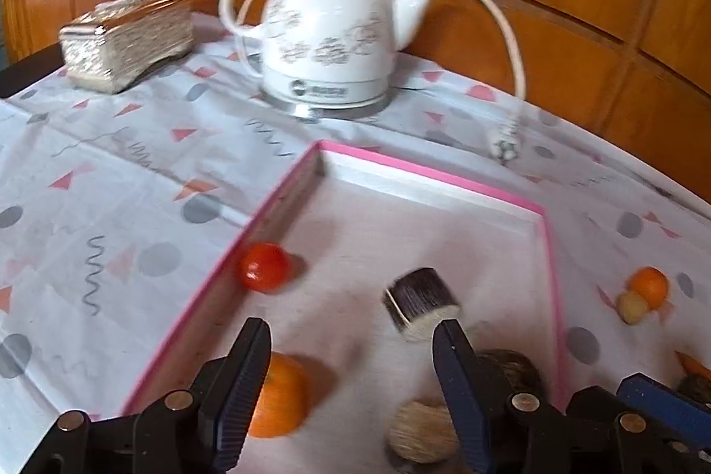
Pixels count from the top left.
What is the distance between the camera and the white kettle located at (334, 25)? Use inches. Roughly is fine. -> ~13 inches
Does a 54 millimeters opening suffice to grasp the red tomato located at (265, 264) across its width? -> yep
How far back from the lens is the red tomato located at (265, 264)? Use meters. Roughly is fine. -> ~0.21 meters
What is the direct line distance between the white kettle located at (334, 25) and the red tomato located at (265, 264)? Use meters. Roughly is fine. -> ~0.24 meters
